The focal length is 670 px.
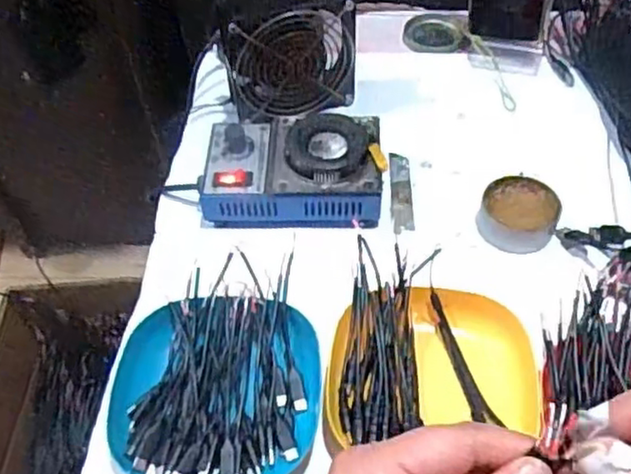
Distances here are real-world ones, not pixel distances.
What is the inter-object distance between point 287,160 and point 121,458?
26.3 cm

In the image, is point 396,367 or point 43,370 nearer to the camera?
point 396,367

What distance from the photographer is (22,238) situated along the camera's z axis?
121.3 cm

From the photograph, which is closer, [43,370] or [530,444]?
[530,444]

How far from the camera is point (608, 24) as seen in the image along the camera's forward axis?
69.8 cm

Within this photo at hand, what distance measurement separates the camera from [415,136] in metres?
0.637

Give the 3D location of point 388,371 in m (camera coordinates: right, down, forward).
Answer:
(0.051, 0.094, 0.466)

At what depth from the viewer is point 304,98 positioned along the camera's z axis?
0.646 meters

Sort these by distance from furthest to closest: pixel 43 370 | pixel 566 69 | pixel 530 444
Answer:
pixel 43 370 > pixel 566 69 > pixel 530 444

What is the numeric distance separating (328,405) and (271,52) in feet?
1.056

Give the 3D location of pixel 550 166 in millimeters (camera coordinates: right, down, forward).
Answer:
(214, -64, 608)

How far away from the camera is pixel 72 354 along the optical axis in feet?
3.007

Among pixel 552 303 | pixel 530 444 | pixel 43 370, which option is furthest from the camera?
pixel 43 370

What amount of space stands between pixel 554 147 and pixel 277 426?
36.9cm

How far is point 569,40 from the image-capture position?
699mm

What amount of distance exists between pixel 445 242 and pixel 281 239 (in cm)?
14.0

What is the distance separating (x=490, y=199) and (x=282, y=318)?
206 millimetres

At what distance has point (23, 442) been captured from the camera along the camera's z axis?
867 mm

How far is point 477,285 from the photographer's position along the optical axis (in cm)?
48.9

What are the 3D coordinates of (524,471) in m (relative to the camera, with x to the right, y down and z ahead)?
(0.074, 0.083, 0.238)

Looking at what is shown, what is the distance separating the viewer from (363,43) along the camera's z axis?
71.0 centimetres

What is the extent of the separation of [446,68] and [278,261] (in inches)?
12.74

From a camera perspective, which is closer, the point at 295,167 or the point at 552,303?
the point at 552,303
